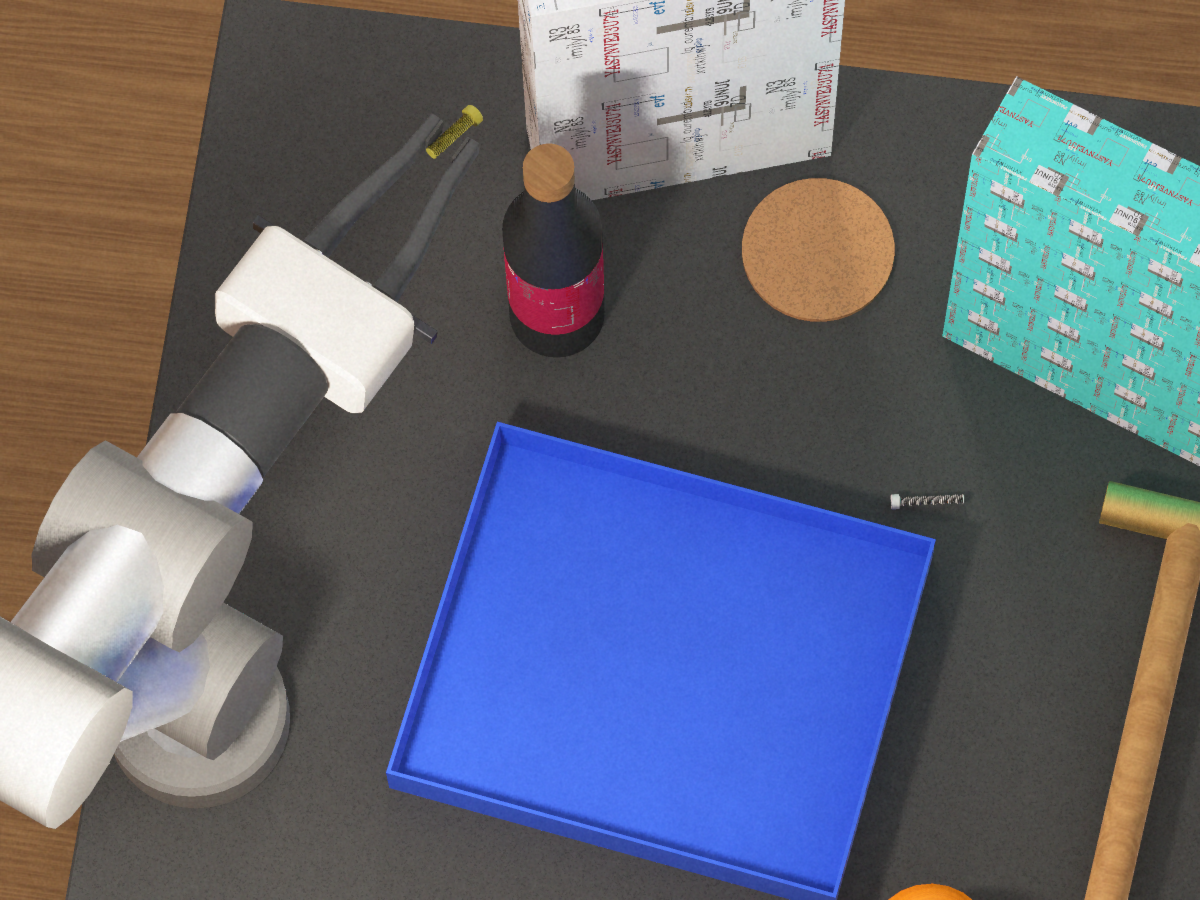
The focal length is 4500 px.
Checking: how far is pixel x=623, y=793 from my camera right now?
~2.72 metres

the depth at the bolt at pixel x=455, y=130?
~2.60 metres

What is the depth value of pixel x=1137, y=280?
~2.59 metres

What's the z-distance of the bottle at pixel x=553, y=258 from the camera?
~2.68 metres

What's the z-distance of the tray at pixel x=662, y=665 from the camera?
~2.75 metres

